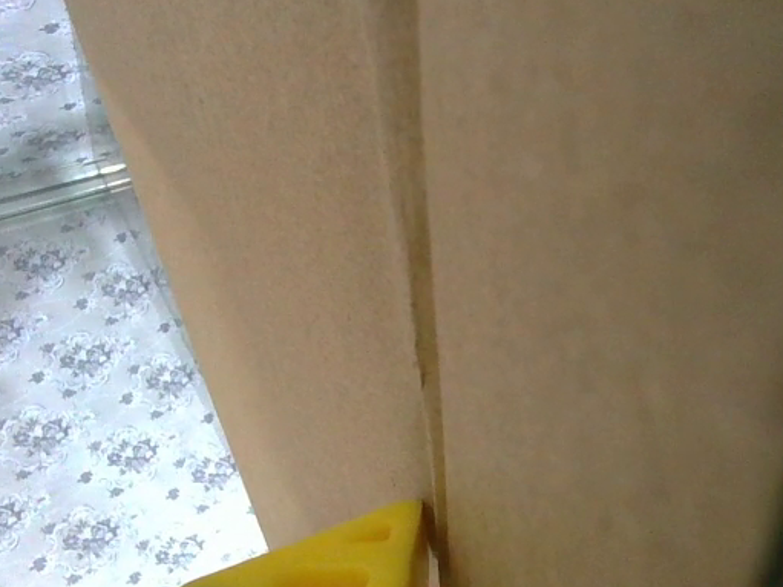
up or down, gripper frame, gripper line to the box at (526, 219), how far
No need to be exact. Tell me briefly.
Target offset 53 mm up.
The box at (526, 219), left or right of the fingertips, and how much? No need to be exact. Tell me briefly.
5 mm to the right, roughly.
